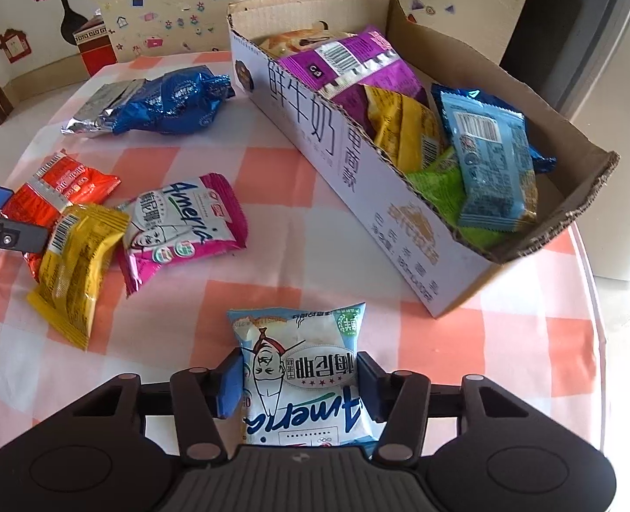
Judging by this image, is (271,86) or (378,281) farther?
(271,86)

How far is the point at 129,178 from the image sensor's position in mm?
215

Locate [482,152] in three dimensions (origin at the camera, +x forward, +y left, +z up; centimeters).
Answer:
(16.7, -9.9, 6.3)

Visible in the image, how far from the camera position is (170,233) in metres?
0.161

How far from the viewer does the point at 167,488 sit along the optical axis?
0.131ft

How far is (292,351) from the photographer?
0.128m

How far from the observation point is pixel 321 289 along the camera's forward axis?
178mm

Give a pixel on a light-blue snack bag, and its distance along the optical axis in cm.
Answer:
(301,376), 12.4 cm

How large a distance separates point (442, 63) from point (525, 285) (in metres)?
0.235

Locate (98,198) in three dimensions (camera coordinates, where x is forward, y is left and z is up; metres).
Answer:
(0.192, 0.153, 0.044)

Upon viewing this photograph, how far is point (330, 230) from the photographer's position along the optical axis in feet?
0.648

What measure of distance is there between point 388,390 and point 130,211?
167mm

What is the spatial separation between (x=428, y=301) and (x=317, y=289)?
6.2 centimetres

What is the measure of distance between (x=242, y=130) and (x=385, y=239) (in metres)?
0.148

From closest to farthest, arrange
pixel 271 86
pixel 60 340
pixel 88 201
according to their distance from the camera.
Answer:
1. pixel 60 340
2. pixel 88 201
3. pixel 271 86

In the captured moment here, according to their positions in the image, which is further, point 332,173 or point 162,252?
point 332,173

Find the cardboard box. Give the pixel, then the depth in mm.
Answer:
[352, 158], 168 mm

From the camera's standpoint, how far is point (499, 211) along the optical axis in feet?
0.549

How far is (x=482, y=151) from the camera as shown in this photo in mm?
167
